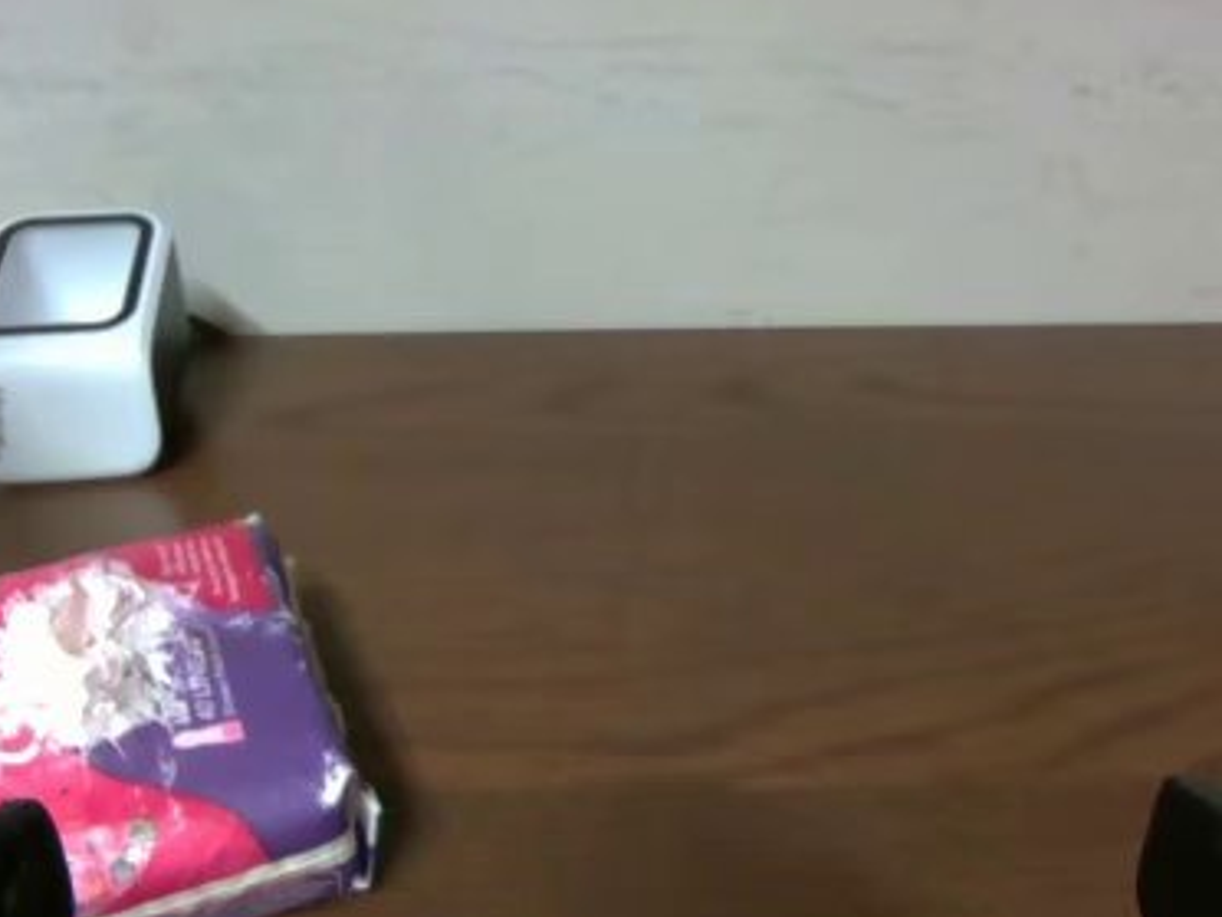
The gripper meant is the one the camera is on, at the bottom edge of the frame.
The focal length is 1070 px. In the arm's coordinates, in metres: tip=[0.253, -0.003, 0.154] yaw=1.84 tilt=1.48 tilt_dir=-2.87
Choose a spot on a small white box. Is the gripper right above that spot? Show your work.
Small white box: at (64, 346)
Spot straight below the gripper: below the picture
Error right in the picture ≈ -0.223 m
Error up in the picture ≈ 0.354 m
Picture right, in the arm's axes = (cos(yaw), sin(yaw)) = (cos(1.84), sin(1.84)) = (-0.266, 0.964)
Picture up, in the arm's axes = (-sin(yaw), cos(yaw)) = (-0.964, -0.266)
Move = error right × picture right + error up × picture up = -0.223 × (-0.266, 0.964) + 0.354 × (-0.964, -0.266) = (-0.282, -0.309) m
Goal = tip + move = (0.253, -0.003) + (-0.282, -0.309) = (-0.029, -0.312) m
Length of the move = √((-0.282)² + (-0.309)²) = 0.418 m
Lined up (within 0.02 m)? 0.418 ≥ 0.02, so no
